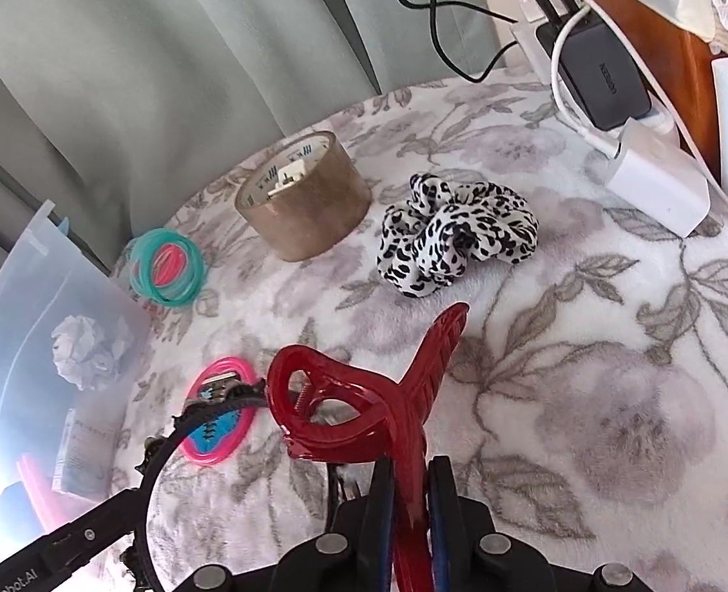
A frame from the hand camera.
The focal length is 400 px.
**Question:** Depth of point column 211, row 358 from the viewer (cm)? A rough figure will do. Say it as you would aloud.
**Answer:** twenty-seven centimetres

**Question:** Distance from camera: which is greater, point column 268, row 60 or point column 520, row 178?
**Answer:** point column 268, row 60

**Question:** Please estimate how far point column 268, row 60 lies from point column 211, row 358. [cm] A rough figure will do. Say it as you would aloud.
**Answer:** twenty-eight centimetres

**Question:** Depth estimate for point column 638, row 331, please. [cm] A rough figure will do. Say it as you would aloud.
**Answer:** fourteen centimetres

**Question:** Estimate the camera's range to point column 203, row 467. [cm] A rough figure will do. Say it as you would aloud.
**Answer:** twenty-one centimetres

**Question:** Which one is less deep in the scene, point column 351, row 54 or point column 206, row 439?
**Answer:** point column 206, row 439

